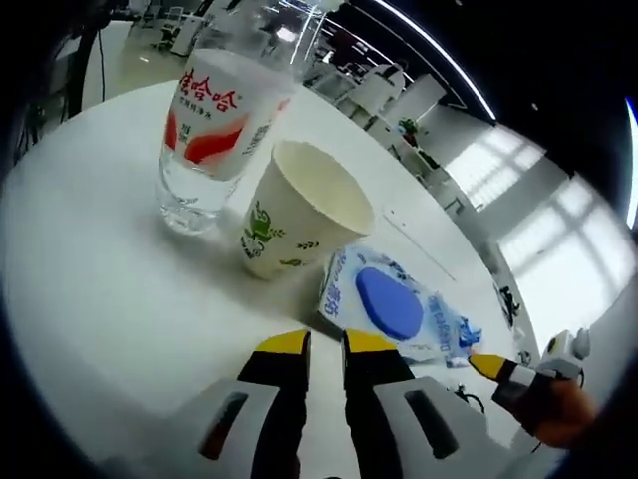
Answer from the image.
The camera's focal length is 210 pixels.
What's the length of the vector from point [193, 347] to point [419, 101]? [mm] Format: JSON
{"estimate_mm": 6440}
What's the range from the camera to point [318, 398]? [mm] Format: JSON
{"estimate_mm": 117}
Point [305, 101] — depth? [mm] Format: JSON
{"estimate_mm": 539}
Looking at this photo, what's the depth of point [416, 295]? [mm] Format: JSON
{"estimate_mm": 255}
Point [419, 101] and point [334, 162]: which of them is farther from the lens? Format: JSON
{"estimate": "point [419, 101]"}
